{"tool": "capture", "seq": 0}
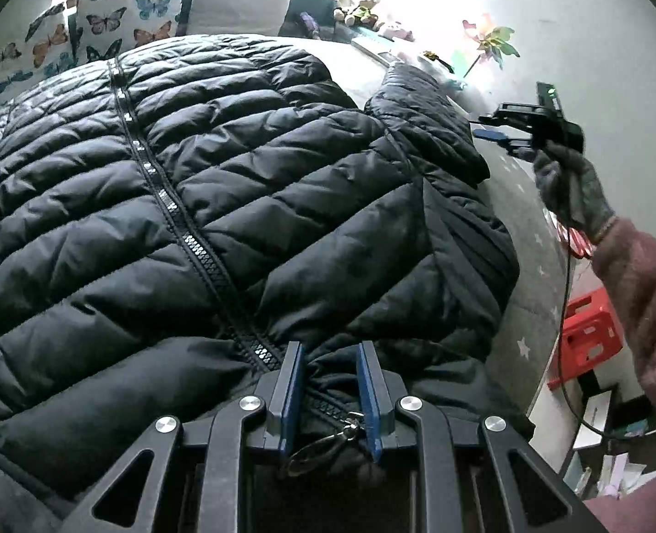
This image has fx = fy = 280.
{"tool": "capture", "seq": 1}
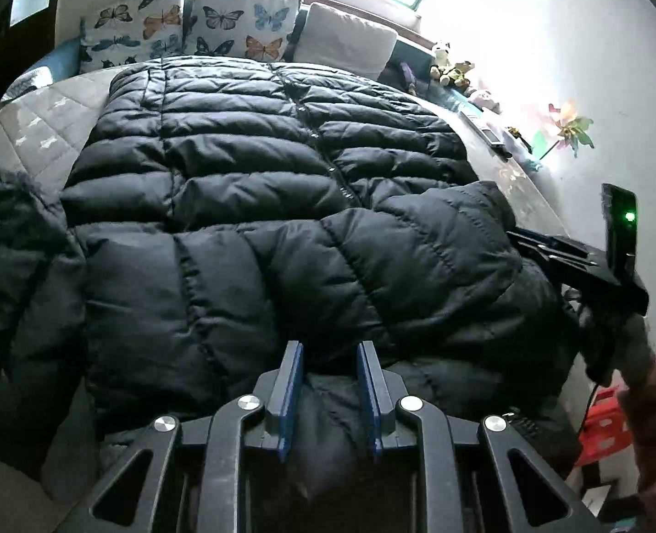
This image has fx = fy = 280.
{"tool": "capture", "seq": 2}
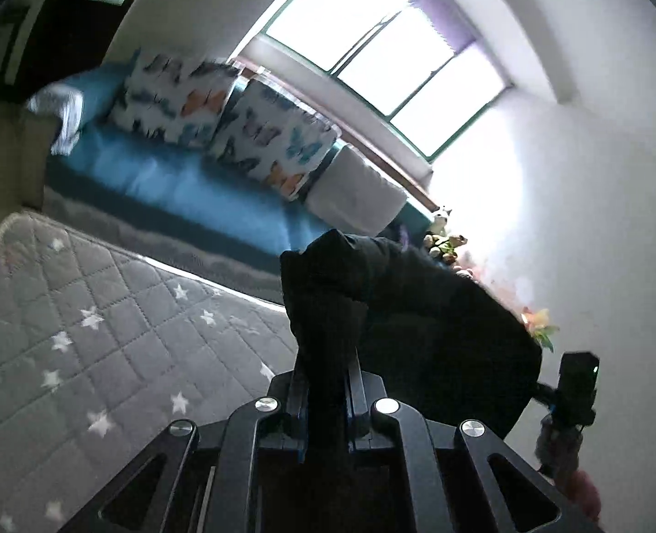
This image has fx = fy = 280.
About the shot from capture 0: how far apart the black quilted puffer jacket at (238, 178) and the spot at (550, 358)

0.363 metres

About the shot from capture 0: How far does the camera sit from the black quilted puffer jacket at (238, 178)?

0.171 metres

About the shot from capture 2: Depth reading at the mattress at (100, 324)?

0.256 metres

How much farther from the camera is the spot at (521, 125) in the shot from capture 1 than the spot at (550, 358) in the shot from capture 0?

1.468 metres

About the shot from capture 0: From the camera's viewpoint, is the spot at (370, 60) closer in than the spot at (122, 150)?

nope

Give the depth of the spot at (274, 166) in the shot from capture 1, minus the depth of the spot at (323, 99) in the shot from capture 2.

-2.042 metres

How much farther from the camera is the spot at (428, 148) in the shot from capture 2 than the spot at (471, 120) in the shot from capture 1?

2.377 metres

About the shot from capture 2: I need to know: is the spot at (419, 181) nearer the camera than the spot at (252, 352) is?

nope

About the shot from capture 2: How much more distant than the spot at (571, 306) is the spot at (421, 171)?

1.580 metres

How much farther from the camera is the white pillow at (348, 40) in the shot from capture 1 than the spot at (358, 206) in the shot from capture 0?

1.349 metres

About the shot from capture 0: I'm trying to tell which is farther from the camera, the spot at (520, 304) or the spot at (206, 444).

the spot at (520, 304)

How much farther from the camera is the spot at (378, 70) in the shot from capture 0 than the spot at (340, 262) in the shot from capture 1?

0.348 metres

